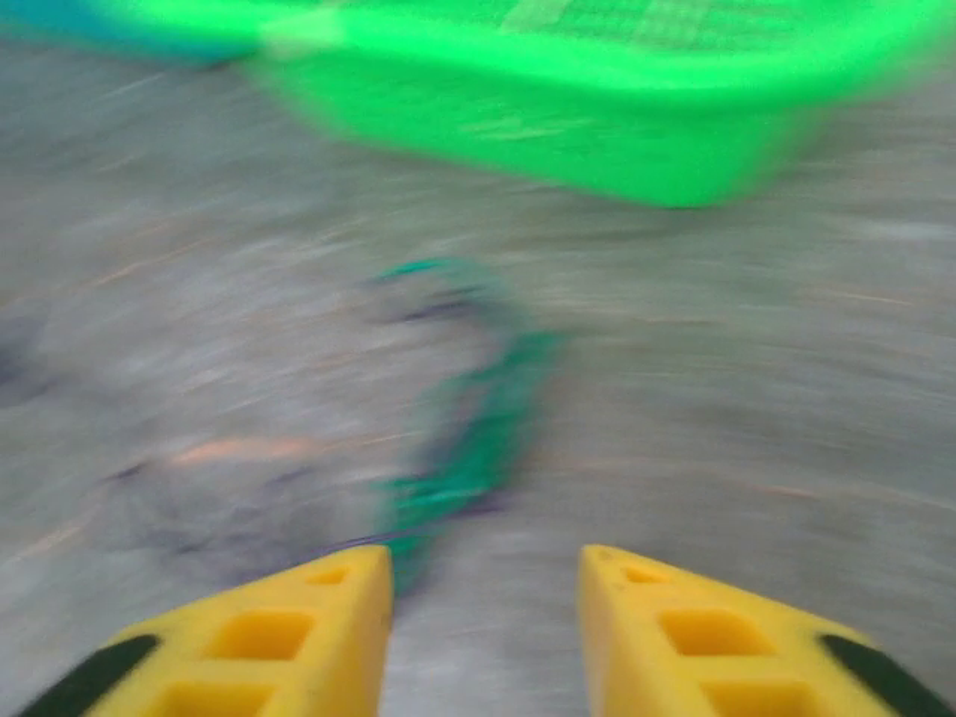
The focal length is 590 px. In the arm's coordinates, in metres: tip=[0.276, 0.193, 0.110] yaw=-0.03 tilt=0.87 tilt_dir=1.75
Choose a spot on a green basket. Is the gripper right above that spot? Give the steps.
Green basket: at (668, 103)
Going straight down, the gripper lands at: (559, 583)
Error right in the image: about 0.039 m
Error up in the image: about 0.091 m
Image right, in the arm's axes = (cos(yaw), sin(yaw)) = (cos(-0.03), sin(-0.03)) = (1.000, -0.030)
Image up, in the arm's axes = (-sin(yaw), cos(yaw)) = (0.030, 1.000)
Move = error right * image right + error up * image up = 0.039 * (1.000, -0.030) + 0.091 * (0.030, 1.000) = (0.042, 0.090) m
New position = tip + move = (0.276, 0.193) + (0.042, 0.090) = (0.318, 0.283) m
Length of the move = sqrt(0.042^2 + 0.090^2) = 0.099 m
Lined up (within 0.02 m)? 0.099 >= 0.02, so no
